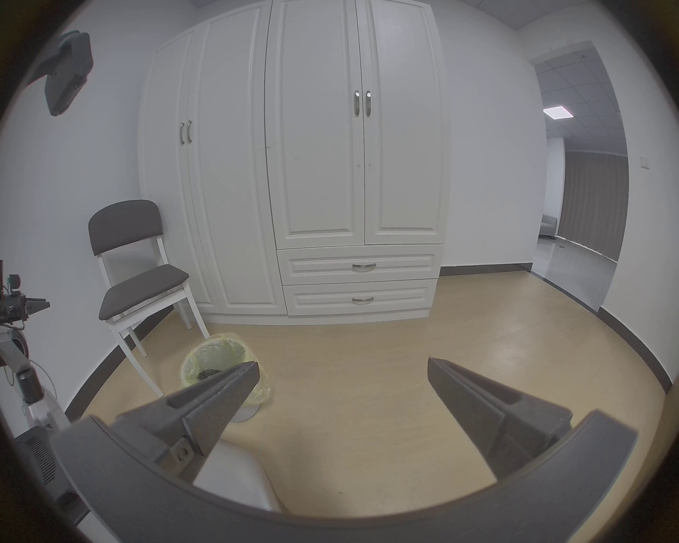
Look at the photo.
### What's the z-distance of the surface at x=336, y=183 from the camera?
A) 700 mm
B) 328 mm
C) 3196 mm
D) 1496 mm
A

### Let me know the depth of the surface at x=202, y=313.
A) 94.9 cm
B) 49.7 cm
A

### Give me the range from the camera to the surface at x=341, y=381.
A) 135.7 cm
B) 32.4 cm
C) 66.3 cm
C

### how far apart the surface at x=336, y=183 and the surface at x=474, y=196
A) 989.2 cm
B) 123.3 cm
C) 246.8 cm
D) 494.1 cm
B

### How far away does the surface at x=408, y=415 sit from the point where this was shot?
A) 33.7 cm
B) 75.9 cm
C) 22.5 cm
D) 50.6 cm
D

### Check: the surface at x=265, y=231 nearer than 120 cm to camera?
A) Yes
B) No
A

